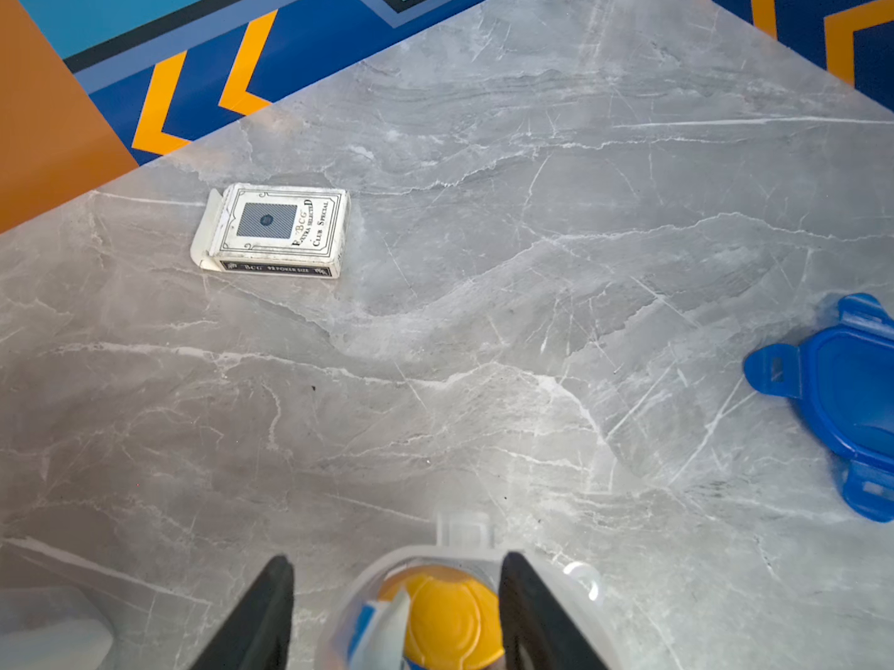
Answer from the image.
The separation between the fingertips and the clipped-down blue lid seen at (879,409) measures 31.2 cm.
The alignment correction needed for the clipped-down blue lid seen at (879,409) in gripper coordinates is 27.5 cm to the right and 5.5 cm down.
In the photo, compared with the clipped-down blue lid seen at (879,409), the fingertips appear lower.
